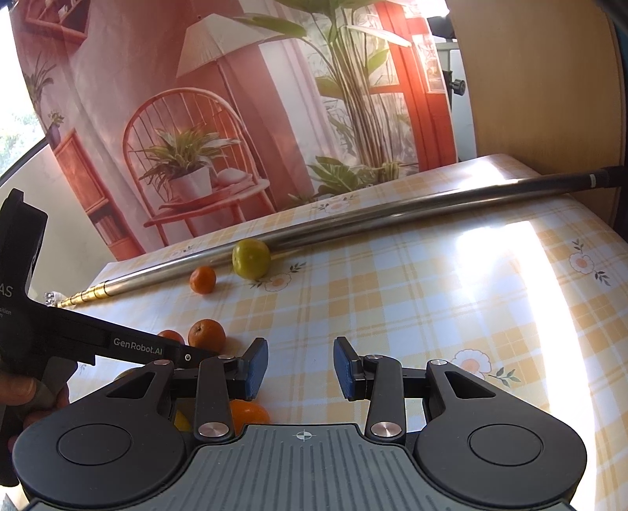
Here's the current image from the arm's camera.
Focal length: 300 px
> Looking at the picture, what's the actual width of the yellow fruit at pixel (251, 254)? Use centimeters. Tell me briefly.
Something like 4.3 cm.
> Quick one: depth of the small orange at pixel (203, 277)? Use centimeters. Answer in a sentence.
The depth is 34.5 cm.
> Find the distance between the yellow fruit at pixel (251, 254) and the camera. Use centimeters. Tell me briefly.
Roughly 32.3 cm.
